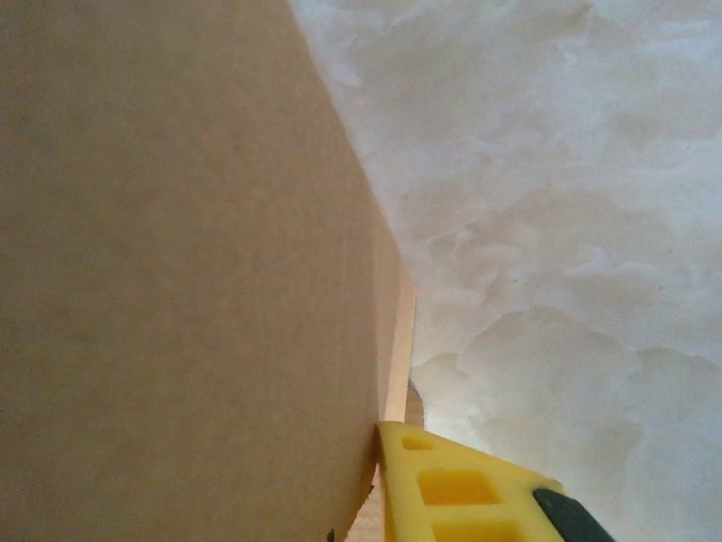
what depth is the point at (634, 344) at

5 in

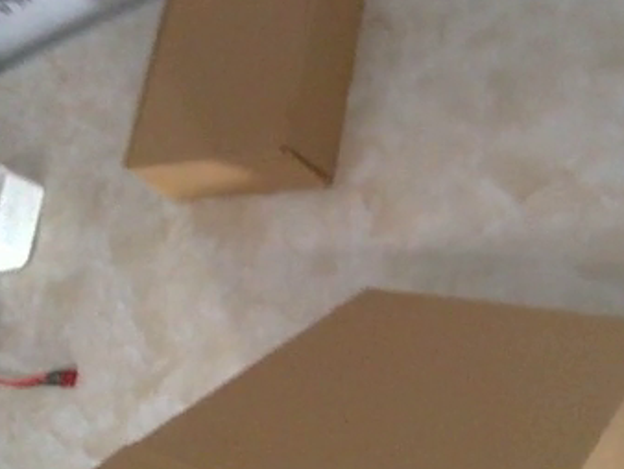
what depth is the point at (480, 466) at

8 in

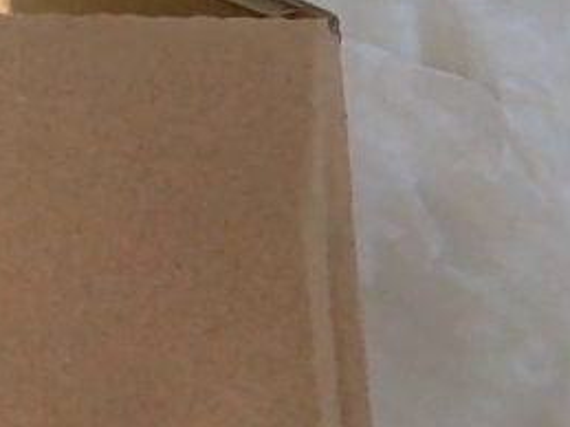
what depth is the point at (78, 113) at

4 in

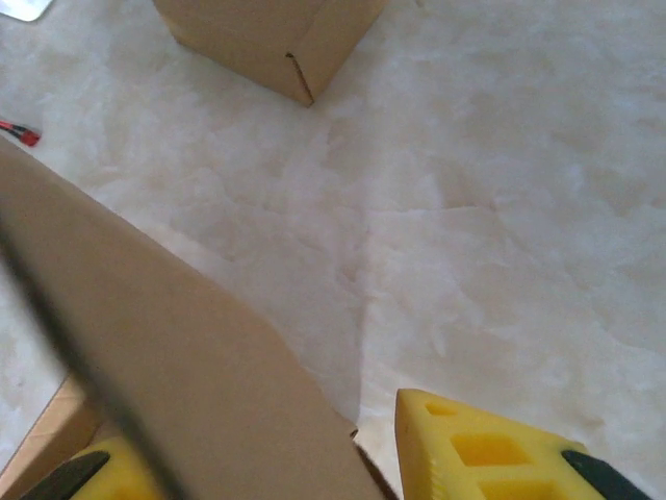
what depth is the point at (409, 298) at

10 in

